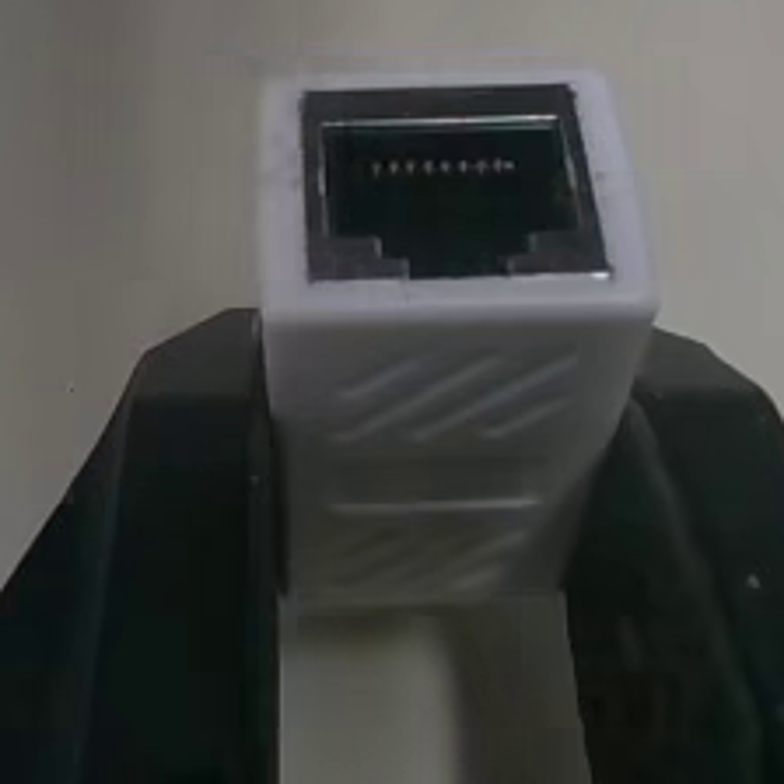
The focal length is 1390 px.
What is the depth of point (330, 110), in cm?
8.0
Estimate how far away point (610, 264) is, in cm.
7.3
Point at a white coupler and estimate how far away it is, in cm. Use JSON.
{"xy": [453, 330], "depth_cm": 7.3}
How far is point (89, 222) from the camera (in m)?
0.126
